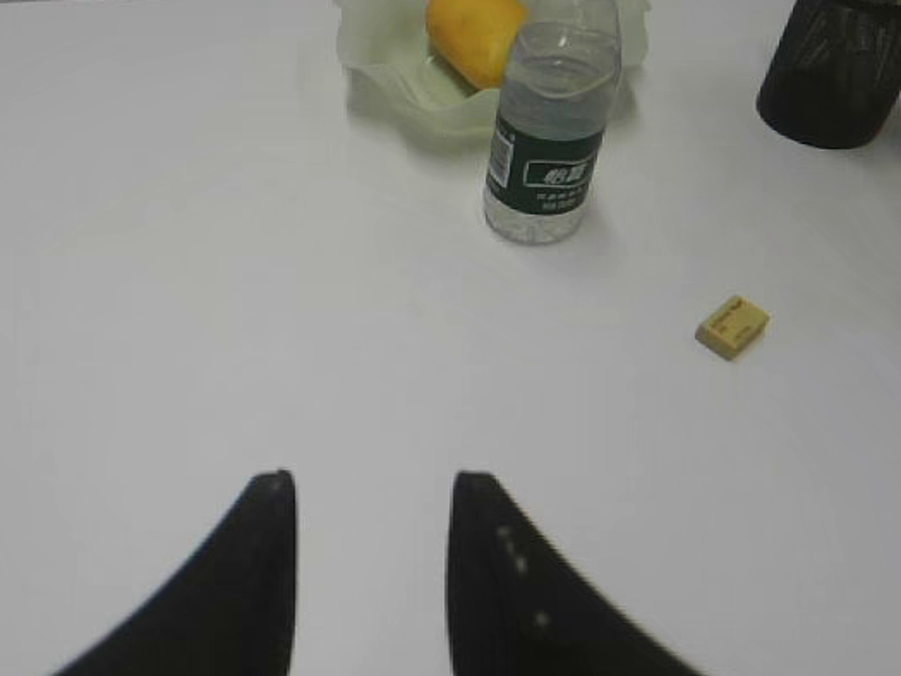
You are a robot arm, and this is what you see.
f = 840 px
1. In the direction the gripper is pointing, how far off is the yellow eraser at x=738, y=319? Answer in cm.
30.9
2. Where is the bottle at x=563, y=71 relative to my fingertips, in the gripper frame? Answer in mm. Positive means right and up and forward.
98, 36, 328
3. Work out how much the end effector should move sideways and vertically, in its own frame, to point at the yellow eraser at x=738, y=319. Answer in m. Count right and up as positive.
0.195, -0.087
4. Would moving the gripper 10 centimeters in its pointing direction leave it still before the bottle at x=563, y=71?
Yes
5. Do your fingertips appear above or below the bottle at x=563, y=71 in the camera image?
Below
